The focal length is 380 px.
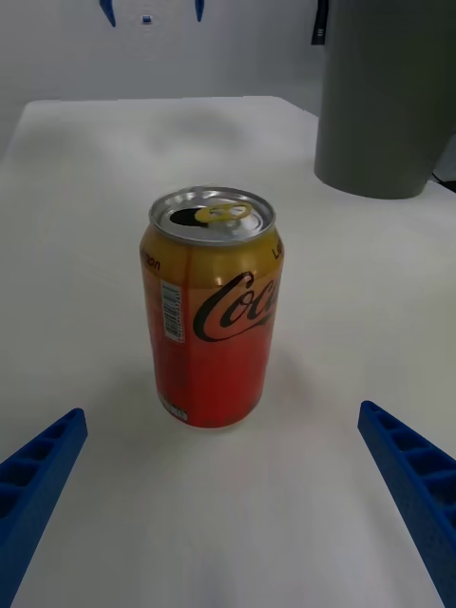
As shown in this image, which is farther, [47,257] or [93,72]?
[93,72]

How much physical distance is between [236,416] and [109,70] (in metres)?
1.775

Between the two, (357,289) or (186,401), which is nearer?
(186,401)

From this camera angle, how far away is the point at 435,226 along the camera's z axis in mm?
434

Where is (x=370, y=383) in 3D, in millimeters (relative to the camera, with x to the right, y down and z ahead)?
(98, 51, 250)

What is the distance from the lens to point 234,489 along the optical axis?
7.43 inches

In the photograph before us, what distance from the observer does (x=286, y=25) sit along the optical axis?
1548 mm

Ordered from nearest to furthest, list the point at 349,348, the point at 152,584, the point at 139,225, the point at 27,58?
the point at 152,584, the point at 349,348, the point at 139,225, the point at 27,58

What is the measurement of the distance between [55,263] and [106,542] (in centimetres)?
24.4

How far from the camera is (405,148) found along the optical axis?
444 mm

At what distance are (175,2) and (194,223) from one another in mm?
1761

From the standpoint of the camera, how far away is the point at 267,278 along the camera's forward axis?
0.518 feet

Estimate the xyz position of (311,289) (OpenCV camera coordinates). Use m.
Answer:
(0.077, -0.016, 0.331)

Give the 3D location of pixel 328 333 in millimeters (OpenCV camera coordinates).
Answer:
(79, 21, 286)

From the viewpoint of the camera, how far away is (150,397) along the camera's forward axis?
9.02 inches

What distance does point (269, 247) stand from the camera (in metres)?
0.156

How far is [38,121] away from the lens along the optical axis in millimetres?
677

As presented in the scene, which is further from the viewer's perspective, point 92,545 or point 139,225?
point 139,225

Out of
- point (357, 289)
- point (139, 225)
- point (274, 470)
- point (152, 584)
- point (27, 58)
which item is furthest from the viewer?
point (27, 58)

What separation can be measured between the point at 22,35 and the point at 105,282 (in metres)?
1.634

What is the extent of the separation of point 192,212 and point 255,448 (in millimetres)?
132

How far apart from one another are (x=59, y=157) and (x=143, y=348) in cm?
42.2

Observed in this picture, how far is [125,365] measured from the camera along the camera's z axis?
0.811 ft
